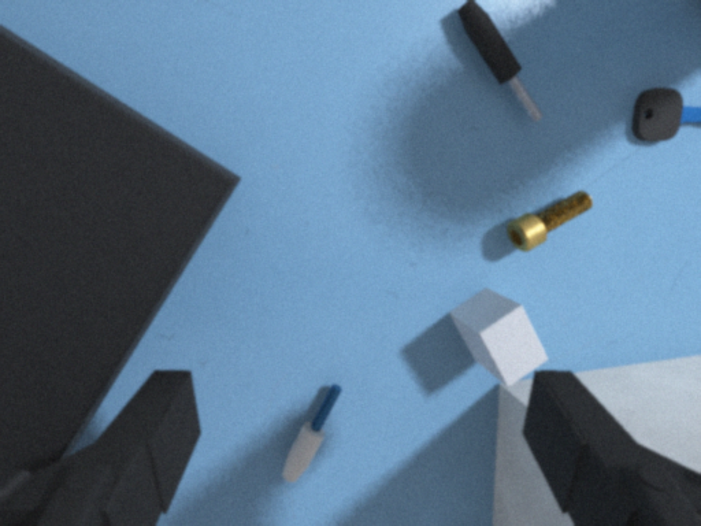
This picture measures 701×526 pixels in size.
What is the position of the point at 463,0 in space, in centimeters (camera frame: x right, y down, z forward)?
(3.7, -8.5, 13.8)

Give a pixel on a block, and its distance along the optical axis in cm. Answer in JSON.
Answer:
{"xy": [499, 336], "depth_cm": 13.9}

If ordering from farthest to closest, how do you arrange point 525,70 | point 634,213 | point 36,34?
point 634,213
point 525,70
point 36,34

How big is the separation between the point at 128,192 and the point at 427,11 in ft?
0.360

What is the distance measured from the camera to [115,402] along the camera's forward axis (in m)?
0.140

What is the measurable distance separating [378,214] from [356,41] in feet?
0.179

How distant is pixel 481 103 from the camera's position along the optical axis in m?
0.146

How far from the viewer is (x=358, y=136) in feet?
0.458

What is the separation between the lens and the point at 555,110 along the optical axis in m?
0.153

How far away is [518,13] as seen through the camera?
143 mm

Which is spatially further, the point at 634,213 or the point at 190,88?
the point at 634,213

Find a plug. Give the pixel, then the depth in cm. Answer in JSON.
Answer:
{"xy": [496, 54], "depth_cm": 13.6}

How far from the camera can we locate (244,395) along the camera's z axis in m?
0.149

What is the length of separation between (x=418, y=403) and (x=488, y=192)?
8.4cm

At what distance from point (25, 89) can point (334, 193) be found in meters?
0.085

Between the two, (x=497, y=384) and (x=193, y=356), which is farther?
(x=497, y=384)

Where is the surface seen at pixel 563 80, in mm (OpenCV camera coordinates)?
(75, -65, 151)

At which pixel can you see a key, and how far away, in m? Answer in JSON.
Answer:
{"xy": [660, 114], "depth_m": 0.158}

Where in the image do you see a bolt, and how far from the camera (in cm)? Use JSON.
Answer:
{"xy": [546, 221], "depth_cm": 15.0}

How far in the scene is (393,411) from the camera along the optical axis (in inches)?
6.42

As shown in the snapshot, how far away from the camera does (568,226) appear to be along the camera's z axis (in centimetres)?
16.3
